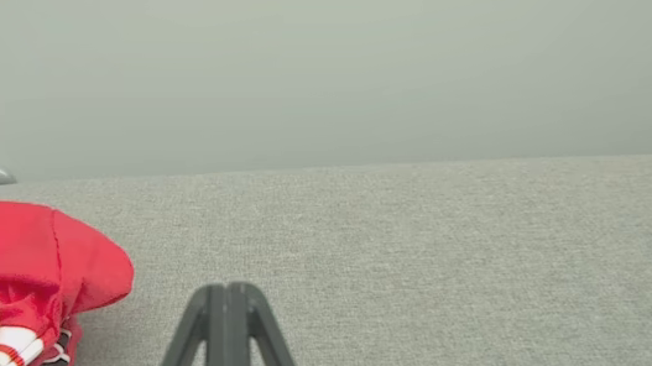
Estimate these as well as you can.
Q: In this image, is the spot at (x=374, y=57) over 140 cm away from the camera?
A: no
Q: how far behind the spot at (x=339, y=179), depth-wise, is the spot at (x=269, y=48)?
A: 20.3 cm
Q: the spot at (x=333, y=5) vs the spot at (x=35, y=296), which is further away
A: the spot at (x=333, y=5)
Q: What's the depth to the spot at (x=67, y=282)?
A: 22.2 cm
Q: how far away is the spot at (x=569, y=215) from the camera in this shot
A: 41.0 cm
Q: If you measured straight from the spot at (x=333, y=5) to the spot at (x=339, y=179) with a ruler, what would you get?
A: 25.8 cm
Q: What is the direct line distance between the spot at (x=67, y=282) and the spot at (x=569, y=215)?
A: 31.3 cm
